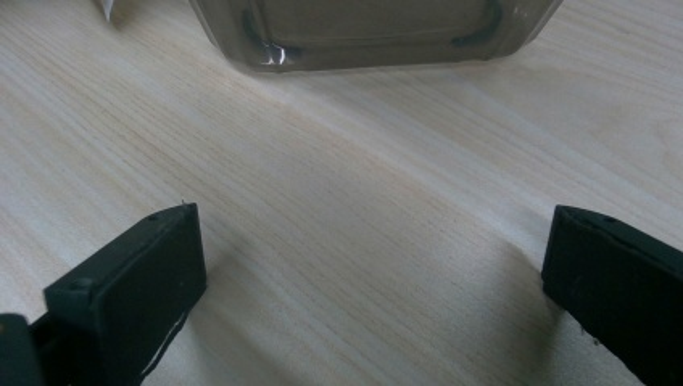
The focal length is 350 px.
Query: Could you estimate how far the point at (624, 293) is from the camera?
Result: 6.4 centimeters.
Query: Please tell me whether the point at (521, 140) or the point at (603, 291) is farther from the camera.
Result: The point at (521, 140).
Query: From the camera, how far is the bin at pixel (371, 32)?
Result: 11.2 centimeters.
